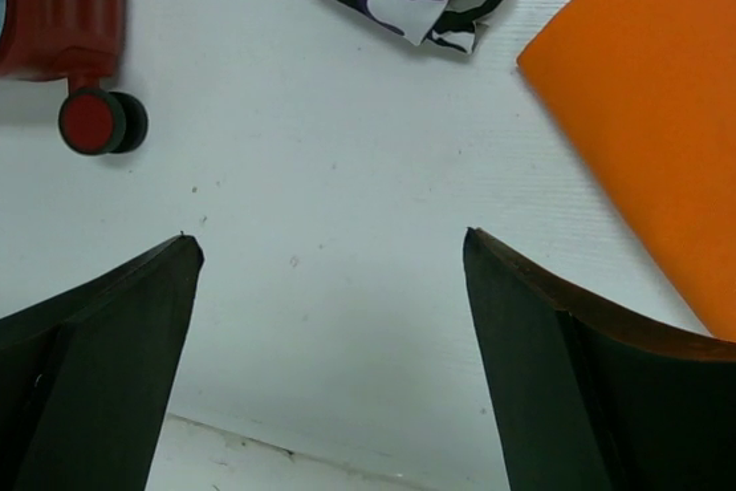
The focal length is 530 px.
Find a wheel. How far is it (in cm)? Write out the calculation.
Position in the image: (100, 122)
Opposite edges: (103, 90), (103, 153)
Size in the image = 153 − 90 = 63 px
Actual size ≈ 5.0 cm
Distance from the camera = focal length × actual size ÷ size in the image = 530 × 5.0 ÷ 63 = 42.1 cm
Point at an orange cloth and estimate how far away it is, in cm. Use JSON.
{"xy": [651, 67], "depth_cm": 30.0}
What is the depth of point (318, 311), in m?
0.416
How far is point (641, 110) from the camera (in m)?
0.305
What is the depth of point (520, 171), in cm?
35.9
